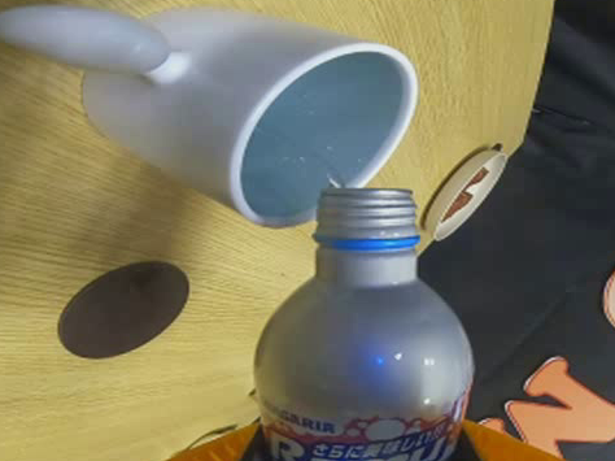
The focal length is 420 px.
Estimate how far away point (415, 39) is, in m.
0.249
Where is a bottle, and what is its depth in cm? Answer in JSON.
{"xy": [363, 347], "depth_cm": 10.1}
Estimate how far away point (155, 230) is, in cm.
20.3
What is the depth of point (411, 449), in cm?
10.5
